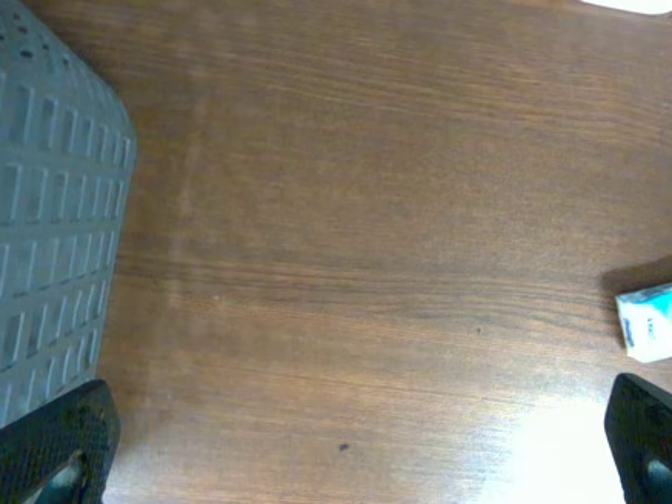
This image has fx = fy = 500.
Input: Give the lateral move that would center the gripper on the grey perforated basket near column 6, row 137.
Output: 15.6 cm left
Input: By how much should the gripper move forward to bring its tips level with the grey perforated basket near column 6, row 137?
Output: About 13.9 cm
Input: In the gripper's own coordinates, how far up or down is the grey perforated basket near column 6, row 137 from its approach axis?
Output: 1.4 cm up
